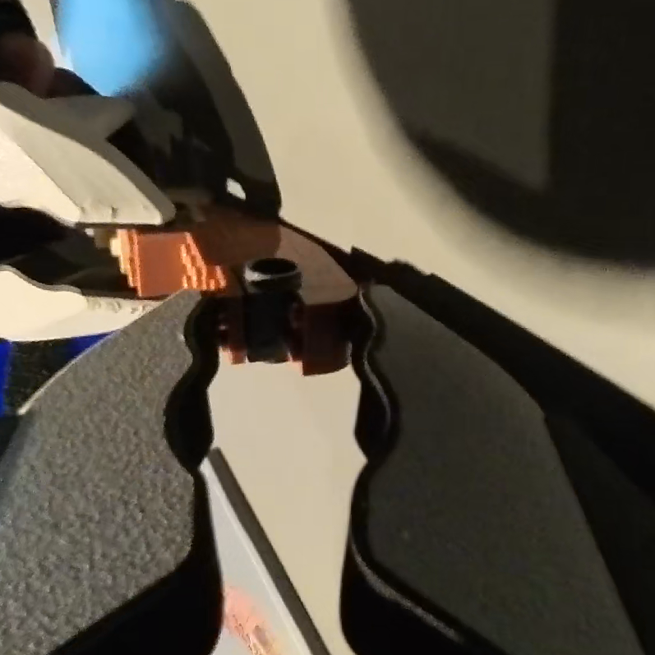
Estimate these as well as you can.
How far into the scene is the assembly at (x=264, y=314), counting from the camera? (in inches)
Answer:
About 5.2 inches.
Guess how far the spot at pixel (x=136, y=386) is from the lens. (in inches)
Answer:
About 3.8 inches.
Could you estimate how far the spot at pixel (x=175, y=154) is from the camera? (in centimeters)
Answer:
About 21.5 centimeters.
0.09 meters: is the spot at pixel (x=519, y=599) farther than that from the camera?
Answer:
No.
